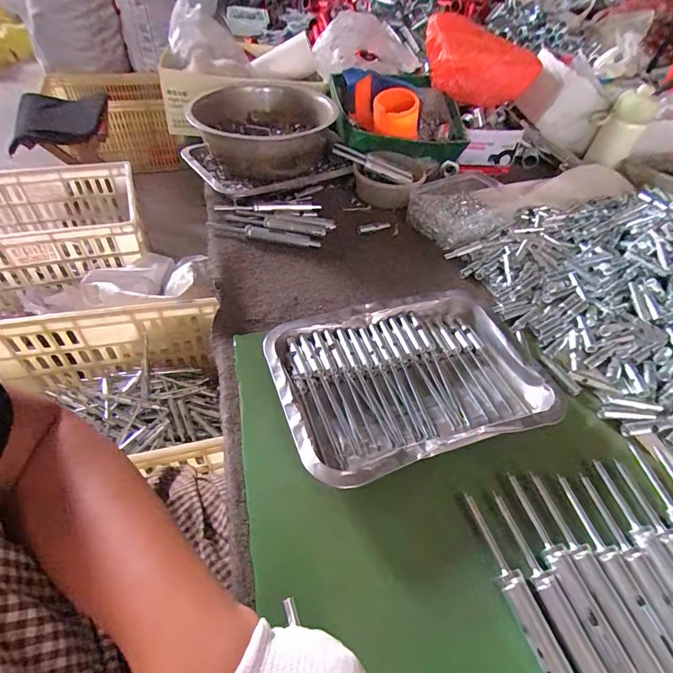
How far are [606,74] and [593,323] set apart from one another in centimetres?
72.5

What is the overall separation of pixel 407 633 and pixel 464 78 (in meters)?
0.768

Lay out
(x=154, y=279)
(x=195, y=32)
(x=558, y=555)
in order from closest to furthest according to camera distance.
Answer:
1. (x=558, y=555)
2. (x=195, y=32)
3. (x=154, y=279)

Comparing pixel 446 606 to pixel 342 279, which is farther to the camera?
pixel 342 279

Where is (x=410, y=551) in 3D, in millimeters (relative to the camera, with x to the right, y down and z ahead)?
(57, 164, 306)

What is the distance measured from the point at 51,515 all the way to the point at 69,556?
0.032 metres

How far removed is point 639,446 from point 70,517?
1.524 feet

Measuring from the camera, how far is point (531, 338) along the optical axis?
46.0 centimetres

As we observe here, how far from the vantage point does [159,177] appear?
1.657 metres

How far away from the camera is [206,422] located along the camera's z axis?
0.885m

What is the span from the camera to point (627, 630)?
0.889 feet

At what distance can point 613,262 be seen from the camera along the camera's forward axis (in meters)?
0.530

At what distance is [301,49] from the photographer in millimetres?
768

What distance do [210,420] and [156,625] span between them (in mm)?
713

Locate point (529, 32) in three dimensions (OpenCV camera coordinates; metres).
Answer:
(0.485, -0.764, 1.009)

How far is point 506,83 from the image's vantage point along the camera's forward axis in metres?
0.704

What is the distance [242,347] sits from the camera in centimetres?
42.5

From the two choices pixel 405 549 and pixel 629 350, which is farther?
pixel 629 350

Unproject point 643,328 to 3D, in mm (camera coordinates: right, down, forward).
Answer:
(358, -10, 467)

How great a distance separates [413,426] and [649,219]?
477mm

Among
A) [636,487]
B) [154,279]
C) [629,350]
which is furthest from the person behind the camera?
[154,279]

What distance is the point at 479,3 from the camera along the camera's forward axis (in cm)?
109.9

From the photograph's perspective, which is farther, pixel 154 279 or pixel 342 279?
pixel 154 279
